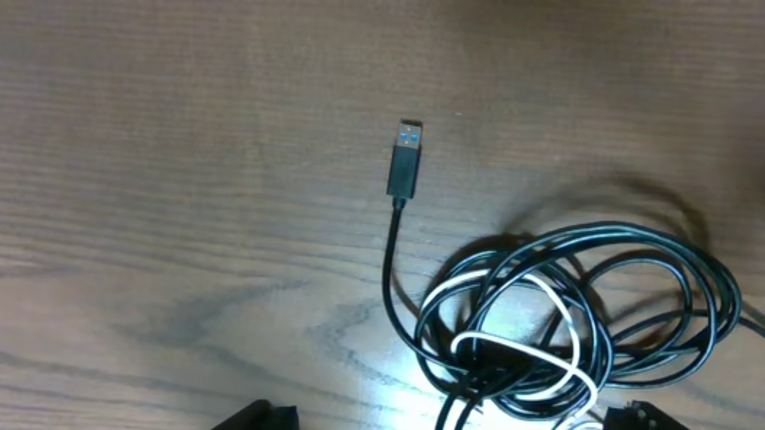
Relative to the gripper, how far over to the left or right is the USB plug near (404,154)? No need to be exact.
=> Left: 0.03 meters.
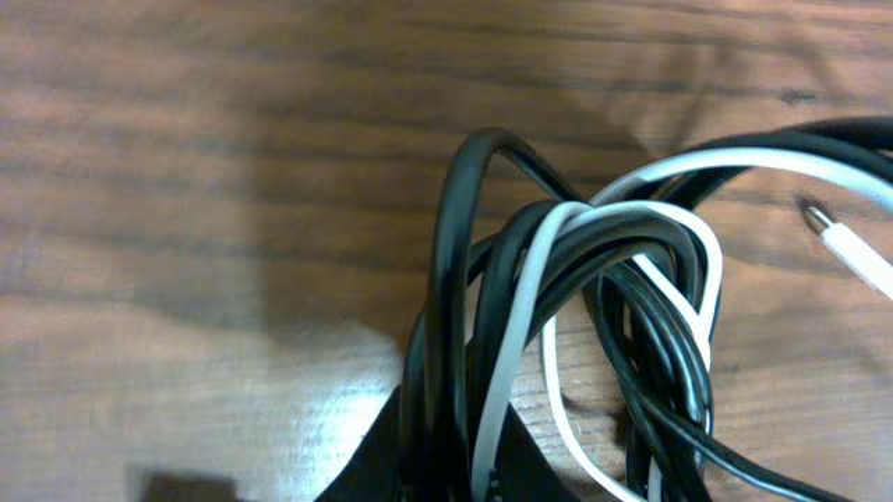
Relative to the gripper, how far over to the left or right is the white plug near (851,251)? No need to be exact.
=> Right: 0.12 meters.
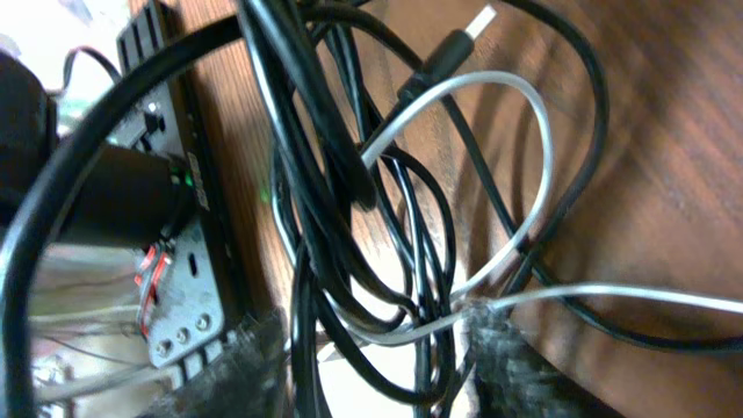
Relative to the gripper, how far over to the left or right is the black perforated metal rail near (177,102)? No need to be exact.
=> Left: 0.14 meters.
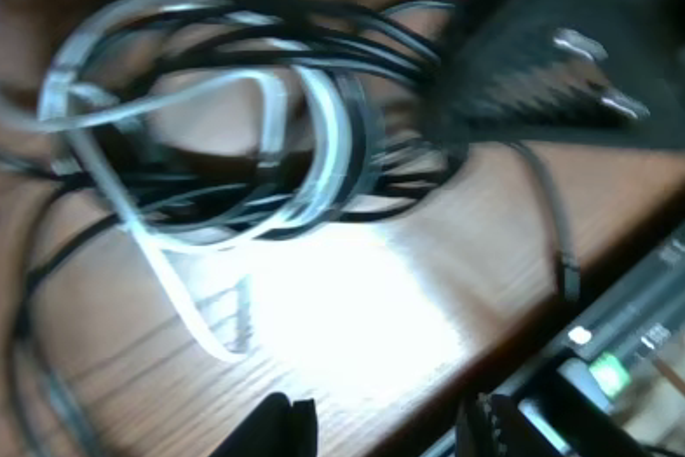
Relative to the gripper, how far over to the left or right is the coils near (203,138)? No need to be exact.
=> Left: 0.07 meters.
